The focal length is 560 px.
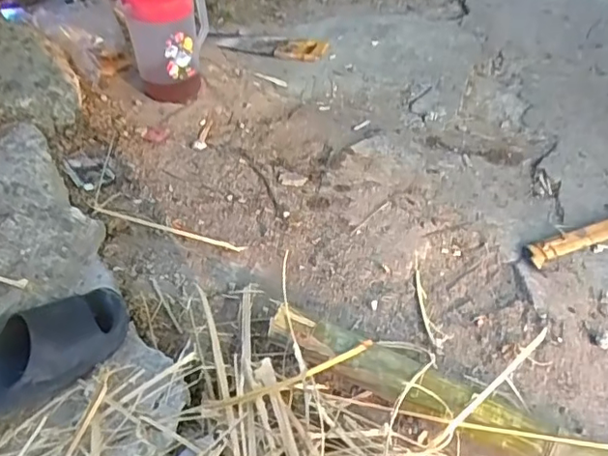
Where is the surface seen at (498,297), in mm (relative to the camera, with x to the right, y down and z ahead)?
(349, 124, 987)

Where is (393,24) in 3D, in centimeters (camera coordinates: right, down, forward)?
(33.5, -75.5, 209.7)

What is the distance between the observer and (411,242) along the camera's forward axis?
42.45 inches

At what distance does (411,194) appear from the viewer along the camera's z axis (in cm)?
120.2

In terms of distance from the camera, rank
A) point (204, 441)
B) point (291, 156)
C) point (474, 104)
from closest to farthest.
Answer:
point (204, 441) < point (291, 156) < point (474, 104)

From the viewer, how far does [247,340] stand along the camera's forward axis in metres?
0.903

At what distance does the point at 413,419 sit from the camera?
802mm

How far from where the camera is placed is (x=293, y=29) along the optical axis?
212.7cm

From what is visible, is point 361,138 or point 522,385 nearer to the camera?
point 522,385

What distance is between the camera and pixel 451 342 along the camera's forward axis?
0.904 m

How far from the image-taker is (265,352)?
36.26 inches

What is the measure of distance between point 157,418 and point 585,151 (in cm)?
107.7

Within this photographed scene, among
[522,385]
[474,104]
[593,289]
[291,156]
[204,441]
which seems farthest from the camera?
[474,104]

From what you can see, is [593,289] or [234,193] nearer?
[593,289]

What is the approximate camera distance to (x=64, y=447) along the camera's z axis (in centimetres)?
75.3

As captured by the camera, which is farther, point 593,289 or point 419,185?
point 419,185

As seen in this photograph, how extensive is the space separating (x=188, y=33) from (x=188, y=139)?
0.857 ft

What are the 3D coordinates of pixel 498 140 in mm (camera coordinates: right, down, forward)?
(478, -216, 1364)

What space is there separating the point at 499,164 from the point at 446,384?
2.191 feet

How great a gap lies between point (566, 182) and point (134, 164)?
0.962 meters

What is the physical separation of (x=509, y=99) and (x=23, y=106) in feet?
3.844

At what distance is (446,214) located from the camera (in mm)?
1146

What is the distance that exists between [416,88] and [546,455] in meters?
1.119
